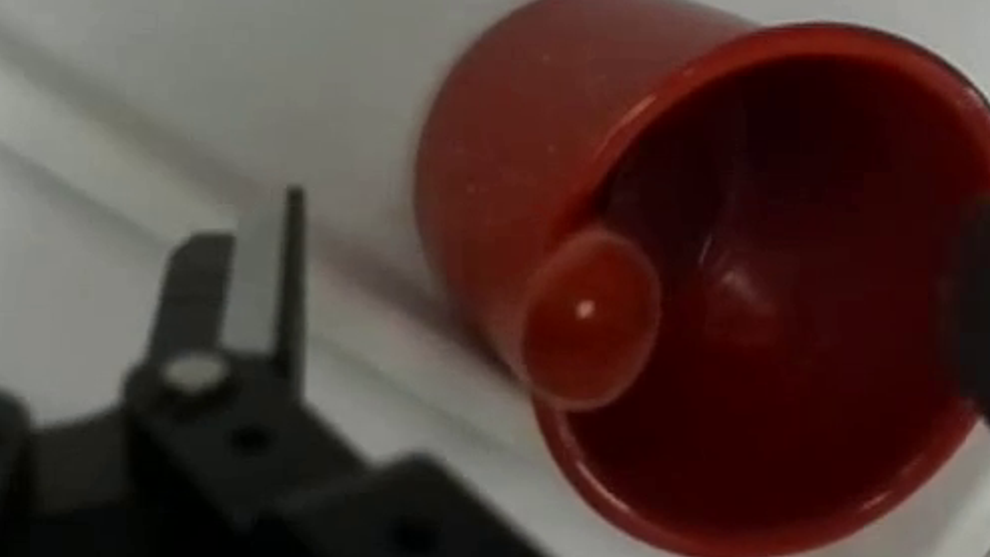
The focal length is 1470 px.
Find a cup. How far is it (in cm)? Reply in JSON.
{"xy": [702, 175], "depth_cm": 30.3}
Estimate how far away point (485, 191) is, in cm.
24.4
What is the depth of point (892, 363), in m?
0.257
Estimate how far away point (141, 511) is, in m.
0.113
